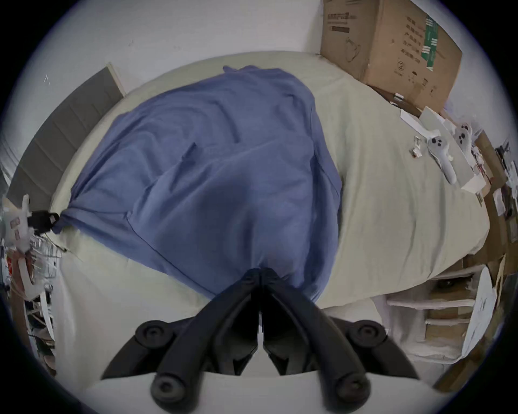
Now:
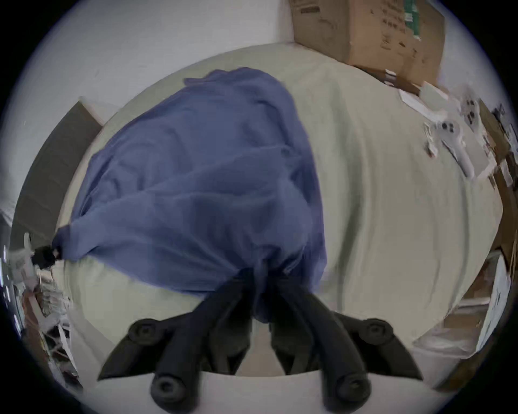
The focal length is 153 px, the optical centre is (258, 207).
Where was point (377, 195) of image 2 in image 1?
[363, 165]
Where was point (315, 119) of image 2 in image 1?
[325, 115]
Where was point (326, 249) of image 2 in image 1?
[327, 188]
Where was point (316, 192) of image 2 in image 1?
[321, 155]
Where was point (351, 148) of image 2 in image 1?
[348, 136]
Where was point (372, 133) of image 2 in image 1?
[366, 130]
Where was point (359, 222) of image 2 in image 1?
[349, 176]
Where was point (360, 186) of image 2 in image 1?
[352, 157]
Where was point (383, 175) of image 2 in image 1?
[370, 155]
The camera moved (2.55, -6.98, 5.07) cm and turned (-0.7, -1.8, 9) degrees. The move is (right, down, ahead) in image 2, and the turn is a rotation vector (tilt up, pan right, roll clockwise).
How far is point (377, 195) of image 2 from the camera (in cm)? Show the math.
In image 1: (363, 165)
Lens distortion: too large to triangulate
Depth by eye ~ 11.7 cm
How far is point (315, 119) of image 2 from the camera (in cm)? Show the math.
In image 1: (325, 115)
Lens distortion: too large to triangulate
Depth by eye ~ 16.8 cm
